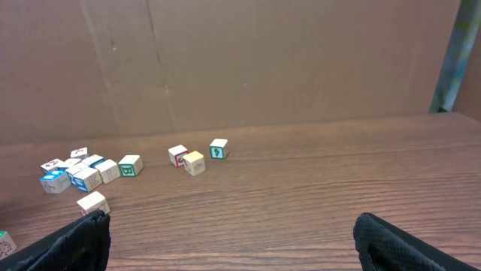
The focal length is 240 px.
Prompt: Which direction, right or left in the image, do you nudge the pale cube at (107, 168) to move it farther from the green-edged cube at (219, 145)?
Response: left

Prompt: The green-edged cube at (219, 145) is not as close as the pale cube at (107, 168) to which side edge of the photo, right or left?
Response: left

